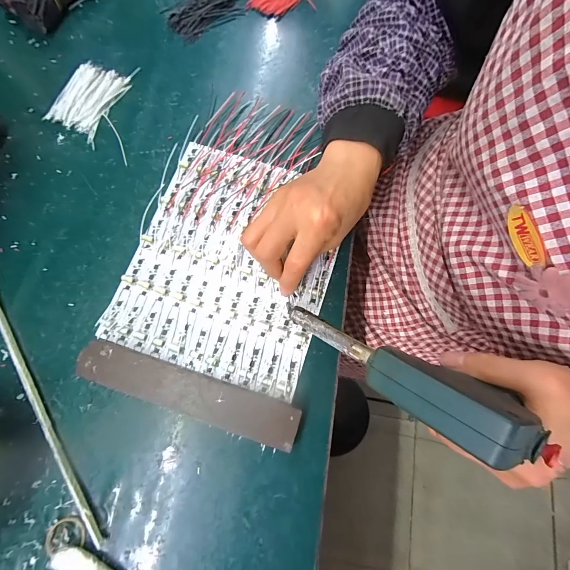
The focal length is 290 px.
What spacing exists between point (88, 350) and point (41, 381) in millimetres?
60

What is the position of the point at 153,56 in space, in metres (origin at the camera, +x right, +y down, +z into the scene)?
(-0.170, -0.296, 0.378)

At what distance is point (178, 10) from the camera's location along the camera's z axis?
38.8cm

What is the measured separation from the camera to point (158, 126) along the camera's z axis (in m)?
0.347

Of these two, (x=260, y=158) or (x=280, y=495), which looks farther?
(x=260, y=158)

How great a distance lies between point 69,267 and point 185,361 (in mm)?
160

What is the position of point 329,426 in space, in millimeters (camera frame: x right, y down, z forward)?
(39, 124, 256)

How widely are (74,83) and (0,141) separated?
0.112 meters

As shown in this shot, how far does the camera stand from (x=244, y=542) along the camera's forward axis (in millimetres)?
234

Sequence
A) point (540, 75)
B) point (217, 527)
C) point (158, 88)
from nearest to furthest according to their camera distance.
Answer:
point (540, 75)
point (217, 527)
point (158, 88)

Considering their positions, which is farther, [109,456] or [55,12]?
[55,12]

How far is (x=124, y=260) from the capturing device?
0.994ft

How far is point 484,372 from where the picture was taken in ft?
0.640

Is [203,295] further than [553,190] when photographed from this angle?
Yes

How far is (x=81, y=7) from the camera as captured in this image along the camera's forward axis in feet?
1.330

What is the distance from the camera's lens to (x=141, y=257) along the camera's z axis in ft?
0.985

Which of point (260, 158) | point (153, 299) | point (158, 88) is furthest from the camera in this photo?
point (158, 88)

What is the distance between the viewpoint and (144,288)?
29.0cm

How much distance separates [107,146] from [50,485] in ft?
1.138

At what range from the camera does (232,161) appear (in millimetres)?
322

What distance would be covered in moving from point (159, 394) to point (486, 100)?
0.327 m

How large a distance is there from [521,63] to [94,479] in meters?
0.427

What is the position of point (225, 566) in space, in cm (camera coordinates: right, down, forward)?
(-4.7, 22.2, 23.0)
